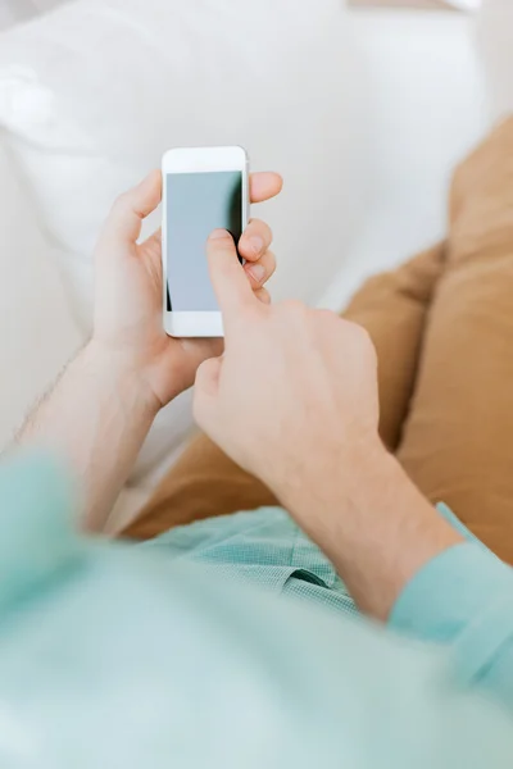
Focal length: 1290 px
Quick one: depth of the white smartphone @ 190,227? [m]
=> about 0.829 m
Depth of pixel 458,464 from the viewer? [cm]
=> about 90.6 cm
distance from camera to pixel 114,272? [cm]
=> about 81.8 cm
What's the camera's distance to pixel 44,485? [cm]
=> about 46.5 cm
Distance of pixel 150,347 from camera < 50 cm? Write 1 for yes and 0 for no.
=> 0
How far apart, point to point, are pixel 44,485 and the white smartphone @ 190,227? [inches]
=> about 15.3 in
